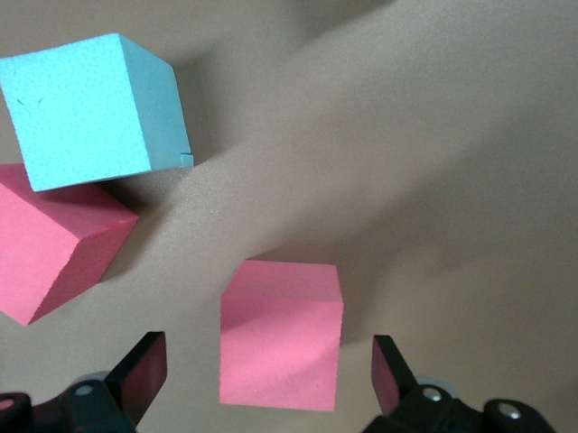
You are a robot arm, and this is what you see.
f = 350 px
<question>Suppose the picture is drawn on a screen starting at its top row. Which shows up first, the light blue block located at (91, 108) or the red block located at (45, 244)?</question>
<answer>the light blue block</answer>
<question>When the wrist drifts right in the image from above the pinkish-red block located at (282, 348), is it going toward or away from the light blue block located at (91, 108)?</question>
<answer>away from</answer>
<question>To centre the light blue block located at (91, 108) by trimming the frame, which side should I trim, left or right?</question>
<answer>right</answer>
